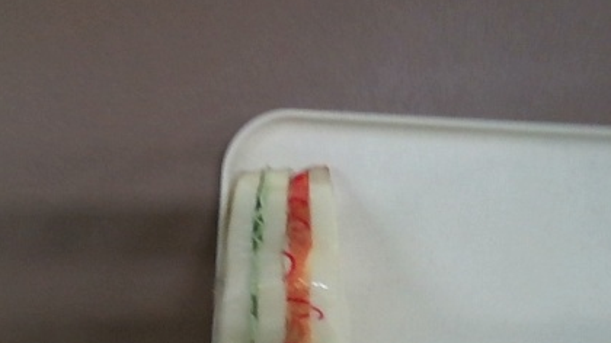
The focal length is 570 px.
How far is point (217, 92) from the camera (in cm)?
29.7
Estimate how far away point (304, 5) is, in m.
0.288
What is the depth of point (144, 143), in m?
0.305
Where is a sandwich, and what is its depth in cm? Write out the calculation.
Pixel: (281, 330)
Edge pixels: (214, 330), (344, 335)
Apparent span = sqrt((344 - 214)**2 + (335 - 330)**2) = 130 px
Real span ~ 5.5 cm
Depth = focal length * real span / apparent span = 570 * 5.5 / 130 = 24.1 cm
